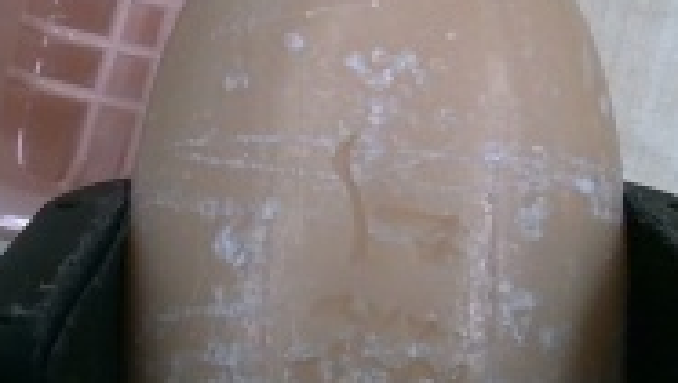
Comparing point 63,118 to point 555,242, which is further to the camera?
point 63,118

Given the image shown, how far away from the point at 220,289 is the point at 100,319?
1.3 centimetres

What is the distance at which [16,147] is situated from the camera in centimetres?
13.9

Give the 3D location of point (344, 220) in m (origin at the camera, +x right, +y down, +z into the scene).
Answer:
(0.000, 0.003, 0.075)

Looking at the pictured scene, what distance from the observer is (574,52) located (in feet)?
0.287

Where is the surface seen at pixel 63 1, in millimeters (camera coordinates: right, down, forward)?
(-51, -35, 143)

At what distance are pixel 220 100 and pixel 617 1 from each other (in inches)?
4.29

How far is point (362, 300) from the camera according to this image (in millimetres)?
74

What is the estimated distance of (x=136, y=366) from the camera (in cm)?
8.2

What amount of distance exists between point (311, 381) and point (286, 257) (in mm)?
12

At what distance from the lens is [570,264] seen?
81 millimetres

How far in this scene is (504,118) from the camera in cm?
7.9

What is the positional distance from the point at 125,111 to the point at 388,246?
0.273 feet

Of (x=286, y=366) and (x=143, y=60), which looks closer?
(x=286, y=366)

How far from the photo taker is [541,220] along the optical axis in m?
0.079

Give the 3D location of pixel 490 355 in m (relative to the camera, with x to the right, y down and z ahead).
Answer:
(0.014, 0.015, 0.076)

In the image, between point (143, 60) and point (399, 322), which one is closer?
point (399, 322)

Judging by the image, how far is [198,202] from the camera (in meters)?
0.078

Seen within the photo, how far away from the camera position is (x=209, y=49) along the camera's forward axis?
0.272ft

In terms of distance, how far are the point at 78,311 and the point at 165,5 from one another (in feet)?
0.283
